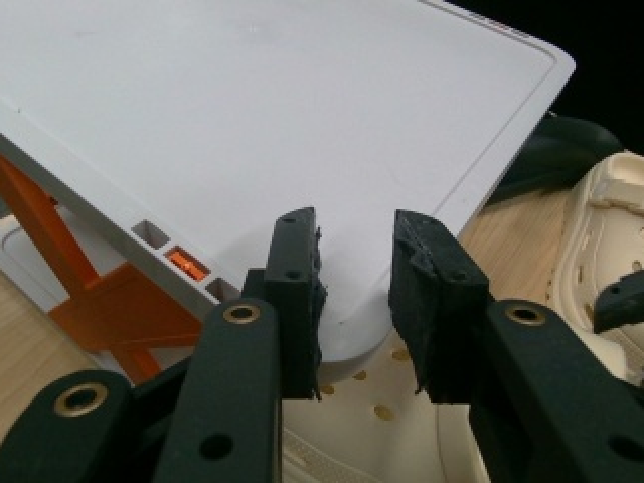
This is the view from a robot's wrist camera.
1. what depth is the spot at pixel (347, 131) at
Answer in inches. No need to be exact. Leave out the unit.
6
2. How far is the white box lid @ (236, 121) from me, looking through this camera, in inches? No need to be exact. Leave out the unit.
6
3. whats closer to the camera the spot at pixel (417, 178) or the spot at pixel (264, 182)
spot at pixel (264, 182)
